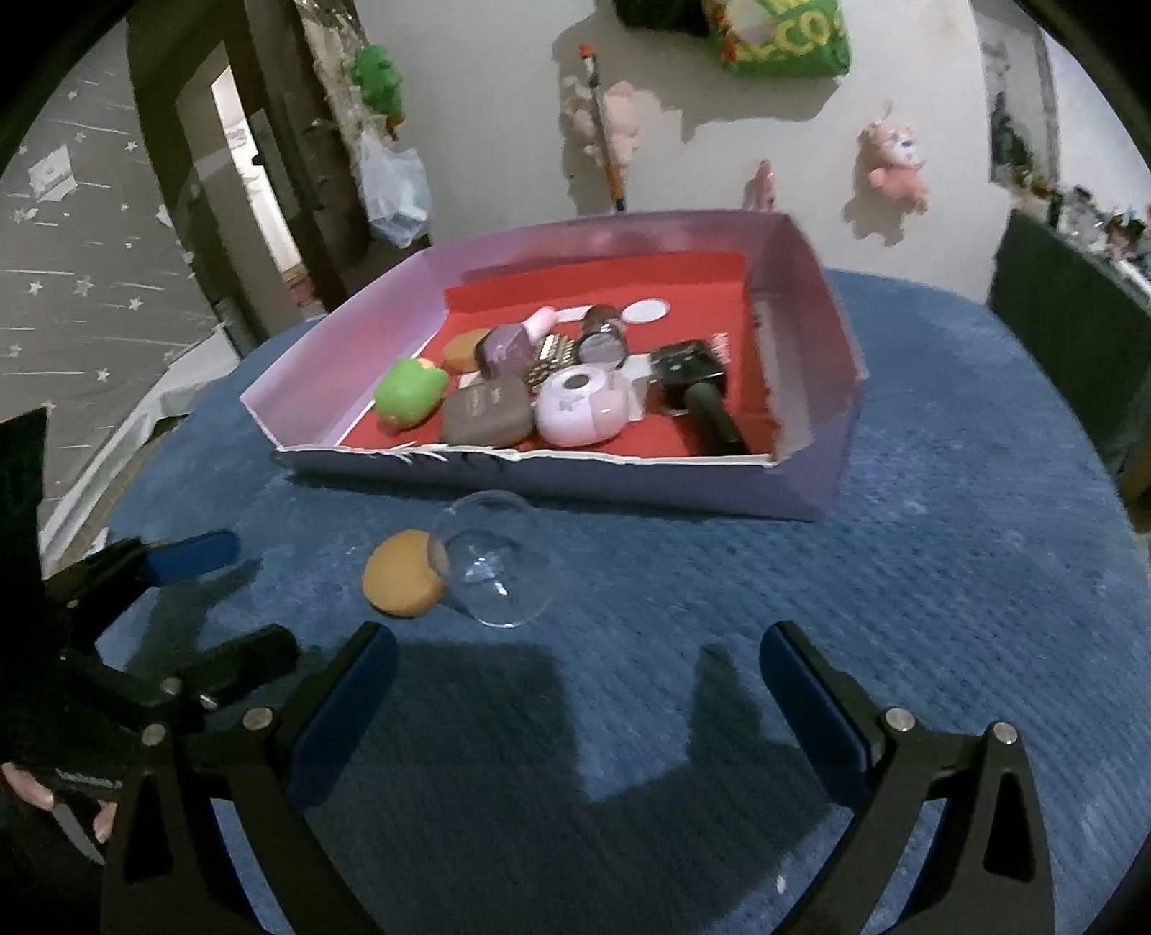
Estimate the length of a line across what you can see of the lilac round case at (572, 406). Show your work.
Actual size ≈ 4.3 cm
Opposite edges: (536, 406), (628, 406)
Size in pixels = 628 - 536 = 92 px
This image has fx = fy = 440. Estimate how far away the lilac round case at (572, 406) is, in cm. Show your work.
Depth = focal length × actual size / size in pixels = 440 × 4.3 / 92 = 20.6 cm
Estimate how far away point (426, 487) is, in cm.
21.8
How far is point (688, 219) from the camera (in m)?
0.264
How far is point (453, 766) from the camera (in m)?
0.123
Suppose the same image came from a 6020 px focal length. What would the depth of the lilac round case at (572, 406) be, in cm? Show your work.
Depth = focal length × actual size / size in pixels = 6020 × 4.3 / 92 = 281.4 cm
